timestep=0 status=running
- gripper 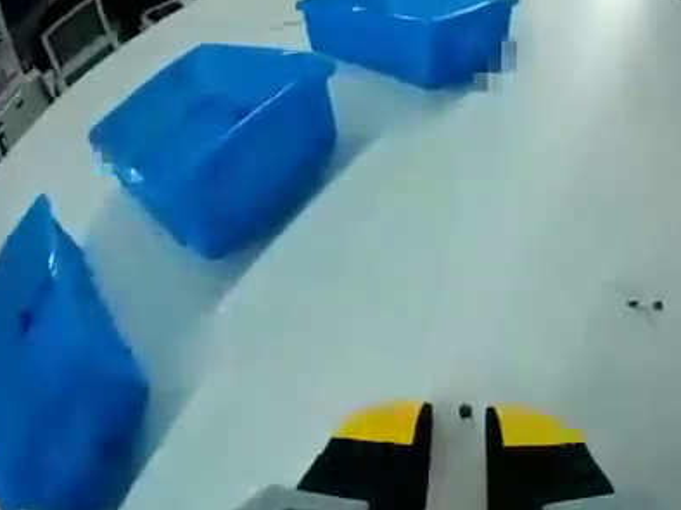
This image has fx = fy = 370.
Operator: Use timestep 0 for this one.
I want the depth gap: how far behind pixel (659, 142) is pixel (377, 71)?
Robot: 9.8cm
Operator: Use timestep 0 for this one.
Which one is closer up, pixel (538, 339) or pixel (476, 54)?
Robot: Pixel (538, 339)
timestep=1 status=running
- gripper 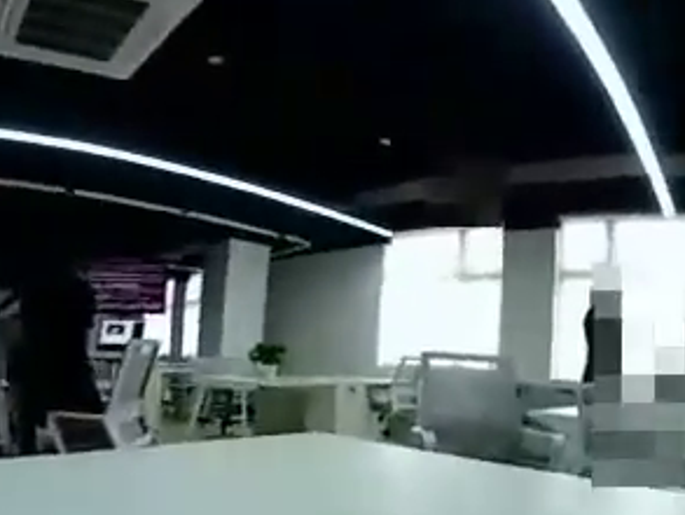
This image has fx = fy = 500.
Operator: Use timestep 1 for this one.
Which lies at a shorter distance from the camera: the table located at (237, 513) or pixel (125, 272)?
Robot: The table located at (237, 513)
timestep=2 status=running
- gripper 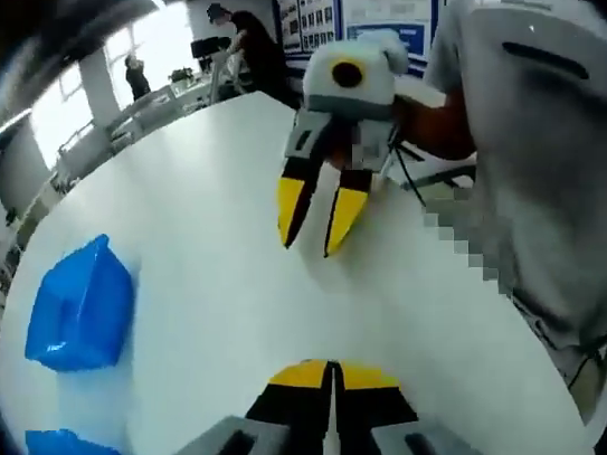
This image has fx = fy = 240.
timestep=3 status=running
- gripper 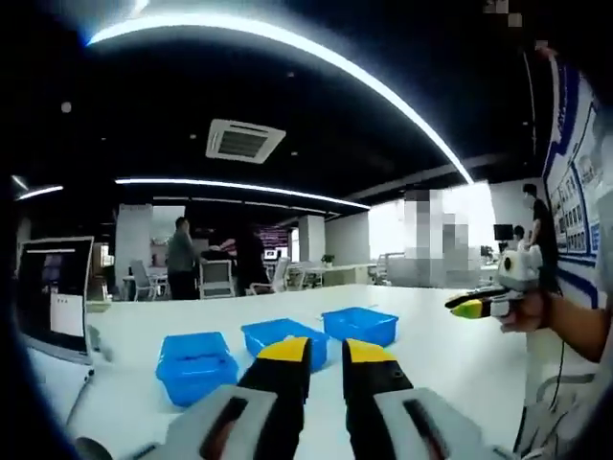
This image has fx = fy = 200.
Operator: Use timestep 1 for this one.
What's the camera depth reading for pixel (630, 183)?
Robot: 380.9cm
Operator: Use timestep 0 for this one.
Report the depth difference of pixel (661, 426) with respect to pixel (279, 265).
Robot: -8.7cm
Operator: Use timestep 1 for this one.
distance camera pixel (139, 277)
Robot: 308.7cm
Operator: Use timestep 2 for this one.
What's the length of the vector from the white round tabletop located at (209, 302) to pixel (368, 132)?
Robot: 18.9cm
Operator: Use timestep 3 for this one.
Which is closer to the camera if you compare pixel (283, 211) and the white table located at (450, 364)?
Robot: The white table located at (450, 364)
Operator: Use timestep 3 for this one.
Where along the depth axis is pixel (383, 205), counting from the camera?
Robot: 514.2cm
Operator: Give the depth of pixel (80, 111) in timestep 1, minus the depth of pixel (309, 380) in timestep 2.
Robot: 286.2cm
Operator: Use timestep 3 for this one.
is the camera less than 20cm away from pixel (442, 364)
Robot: No
